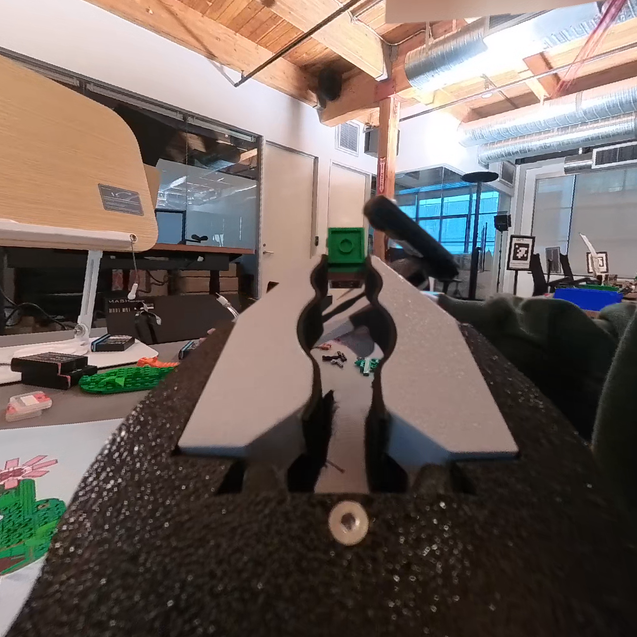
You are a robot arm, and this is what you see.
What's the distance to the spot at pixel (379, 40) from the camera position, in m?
3.54 m.
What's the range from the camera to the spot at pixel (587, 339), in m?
0.29 m.
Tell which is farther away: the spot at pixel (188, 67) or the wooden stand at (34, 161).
The spot at pixel (188, 67).
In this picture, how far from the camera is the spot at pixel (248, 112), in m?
4.11 m.
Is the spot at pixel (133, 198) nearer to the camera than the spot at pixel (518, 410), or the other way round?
The spot at pixel (518, 410).
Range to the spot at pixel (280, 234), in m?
4.78 m.
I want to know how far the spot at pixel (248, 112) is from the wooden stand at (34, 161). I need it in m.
4.45 m.
